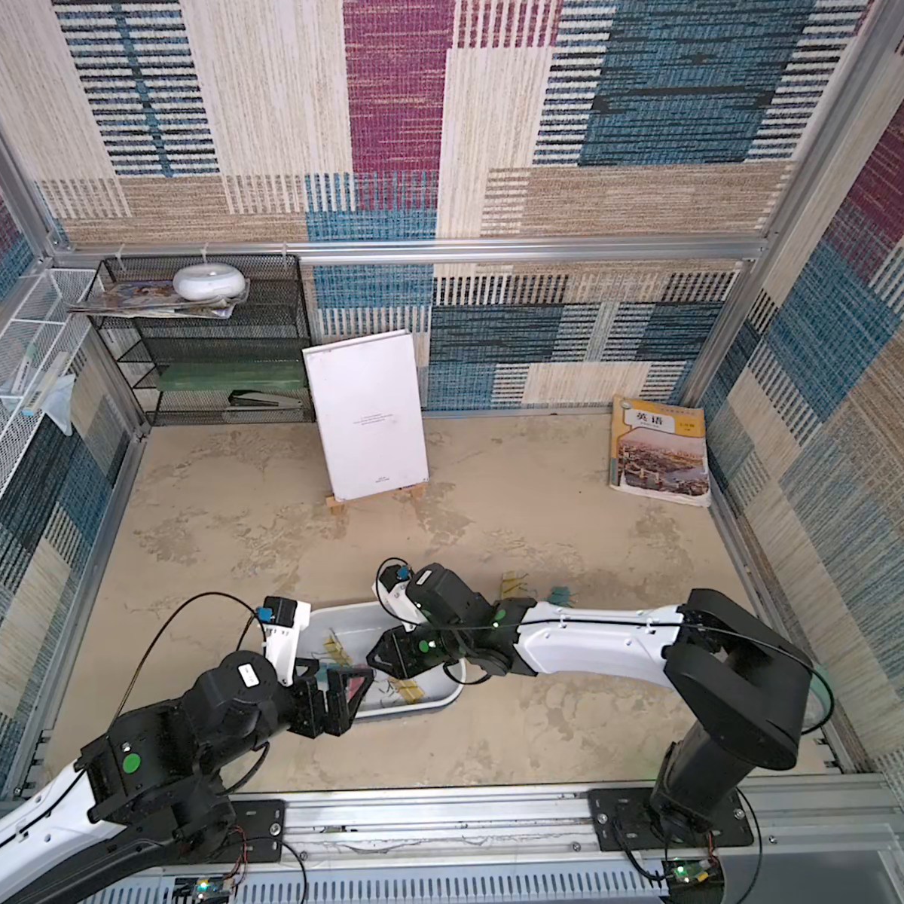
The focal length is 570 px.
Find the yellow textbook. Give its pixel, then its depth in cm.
(658, 450), 114.8 cm
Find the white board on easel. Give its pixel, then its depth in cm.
(372, 429), 95.9 cm
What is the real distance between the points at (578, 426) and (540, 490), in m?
0.20
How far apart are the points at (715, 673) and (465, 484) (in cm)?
67.9
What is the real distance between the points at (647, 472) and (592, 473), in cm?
10.2
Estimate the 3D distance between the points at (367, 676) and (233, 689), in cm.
19.8
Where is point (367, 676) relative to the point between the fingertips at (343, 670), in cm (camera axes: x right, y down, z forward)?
3.1, -0.8, -4.4
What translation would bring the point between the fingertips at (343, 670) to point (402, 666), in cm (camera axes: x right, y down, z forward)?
7.4, 0.4, 2.7
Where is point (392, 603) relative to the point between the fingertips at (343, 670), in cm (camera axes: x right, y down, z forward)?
6.0, -6.4, 8.3
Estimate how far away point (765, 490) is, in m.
1.02
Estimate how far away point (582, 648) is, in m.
0.56
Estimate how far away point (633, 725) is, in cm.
83.7
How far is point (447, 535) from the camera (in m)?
1.04
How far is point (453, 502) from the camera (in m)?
1.10
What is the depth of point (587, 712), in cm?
85.1
